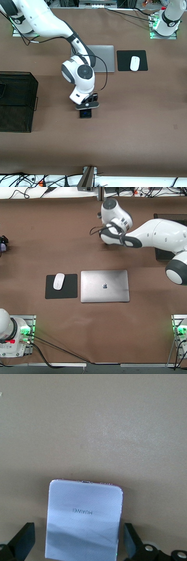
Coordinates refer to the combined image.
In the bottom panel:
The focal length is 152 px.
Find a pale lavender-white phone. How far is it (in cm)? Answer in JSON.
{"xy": [83, 517], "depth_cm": 14.8}
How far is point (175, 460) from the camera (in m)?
0.152
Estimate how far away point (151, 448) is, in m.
0.154
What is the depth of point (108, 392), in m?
0.156
